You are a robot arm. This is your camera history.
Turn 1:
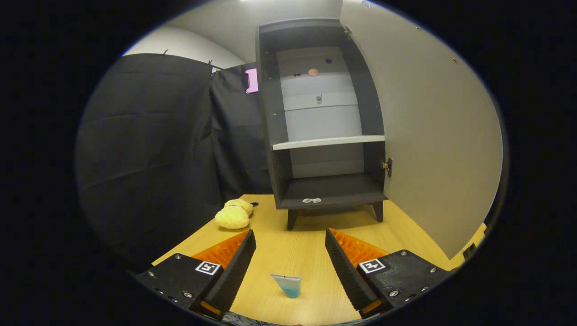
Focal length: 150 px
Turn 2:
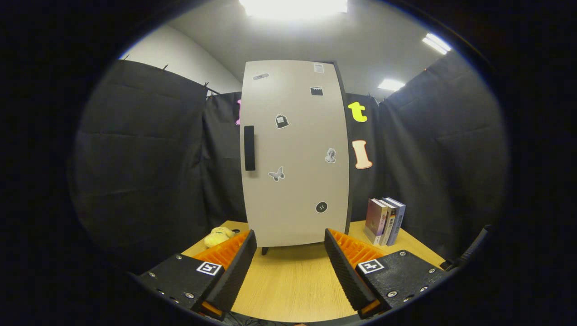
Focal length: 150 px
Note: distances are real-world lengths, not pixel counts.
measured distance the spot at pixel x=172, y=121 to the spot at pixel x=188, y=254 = 0.992 m
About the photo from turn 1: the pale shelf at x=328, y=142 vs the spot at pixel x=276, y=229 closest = the pale shelf at x=328, y=142
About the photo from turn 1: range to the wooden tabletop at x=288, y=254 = 0.318 m
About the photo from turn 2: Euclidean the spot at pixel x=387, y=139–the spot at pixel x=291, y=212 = 1.294 m
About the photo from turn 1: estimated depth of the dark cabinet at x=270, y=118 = 0.416 m
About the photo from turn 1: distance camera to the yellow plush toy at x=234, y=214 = 0.459 m
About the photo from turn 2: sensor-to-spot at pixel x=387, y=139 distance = 1.178 m
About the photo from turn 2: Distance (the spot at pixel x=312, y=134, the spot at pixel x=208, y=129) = 1.043 m
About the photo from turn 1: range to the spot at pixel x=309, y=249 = 0.330 m
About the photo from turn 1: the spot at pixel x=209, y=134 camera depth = 0.980 m
